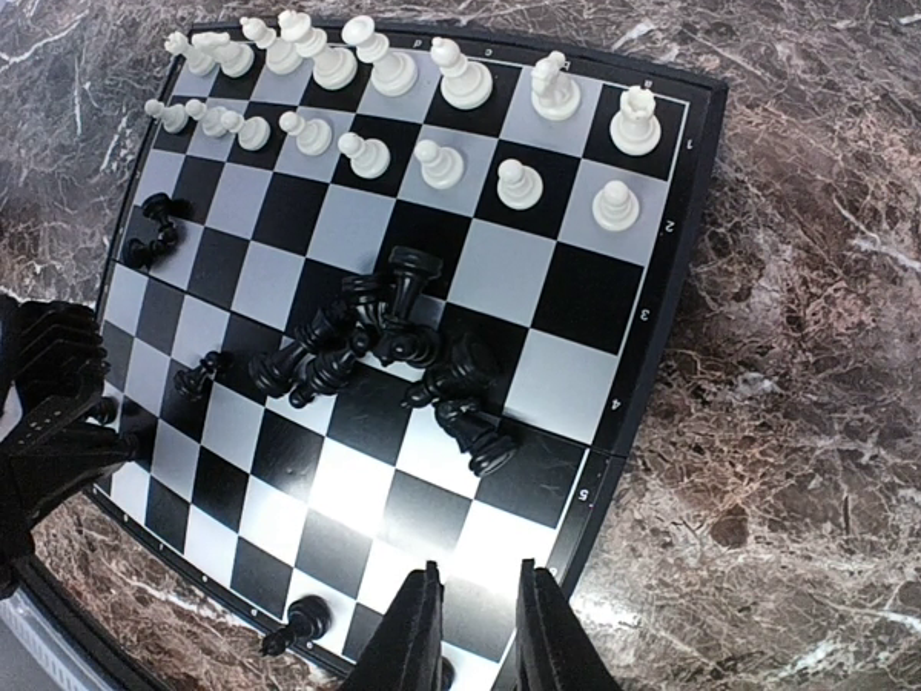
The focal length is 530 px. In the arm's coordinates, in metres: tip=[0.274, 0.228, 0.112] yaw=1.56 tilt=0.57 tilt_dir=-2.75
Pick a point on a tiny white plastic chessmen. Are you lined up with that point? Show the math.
Tiny white plastic chessmen: pixel (393, 68)
Where the gripper would land: (539, 490)
Gap right in the picture ≈ -0.052 m
Gap up in the picture ≈ 0.158 m
Picture right, in the arm's axes = (cos(yaw), sin(yaw)) = (cos(1.56), sin(1.56)) = (0.011, 1.000)
Picture up, in the arm's axes = (-sin(yaw), cos(yaw)) = (-1.000, 0.011)
Move = gap right × picture right + gap up × picture up = -0.052 × (0.011, 1.000) + 0.158 × (-1.000, 0.011) = (-0.159, -0.050) m
Goal = tip + move = (0.274, 0.228) + (-0.159, -0.050) = (0.115, 0.178) m
Length of the move = √((-0.159)² + (-0.050)²) = 0.167 m
Lined up (within 0.02 m)? 0.167 ≥ 0.02, so no
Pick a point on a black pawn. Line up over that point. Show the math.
Black pawn: pixel (309, 614)
Where the gripper would land: (539, 490)
Gap right in the picture ≈ -0.094 m
Gap up in the picture ≈ -0.063 m
Picture right, in the arm's axes = (cos(yaw), sin(yaw)) = (cos(1.56), sin(1.56)) = (0.011, 1.000)
Picture up, in the arm's axes = (-sin(yaw), cos(yaw)) = (-1.000, 0.011)
Move = gap right × picture right + gap up × picture up = -0.094 × (0.011, 1.000) + (-0.063) × (-1.000, 0.011) = (0.062, -0.095) m
Goal = tip + move = (0.274, 0.228) + (0.062, -0.095) = (0.336, 0.133) m
Length of the move = √(0.062² + (-0.095)²) = 0.113 m
Lined up to begin with (within 0.02 m)? 0.113 ≥ 0.02, so no
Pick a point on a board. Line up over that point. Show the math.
Board: pixel (273, 502)
Where the gripper would land: (539, 490)
Gap right in the picture ≈ -0.111 m
Gap up in the picture ≈ -0.016 m
Picture right, in the arm's axes = (cos(yaw), sin(yaw)) = (cos(1.56), sin(1.56)) = (0.011, 1.000)
Picture up, in the arm's axes = (-sin(yaw), cos(yaw)) = (-1.000, 0.011)
Move = gap right × picture right + gap up × picture up = -0.111 × (0.011, 1.000) + (-0.016) × (-1.000, 0.011) = (0.015, -0.111) m
Goal = tip + move = (0.274, 0.228) + (0.015, -0.111) = (0.289, 0.117) m
Length of the move = √(0.015² + (-0.111)²) = 0.112 m
Lined up to begin with (within 0.02 m)? 0.112 ≥ 0.02, so no
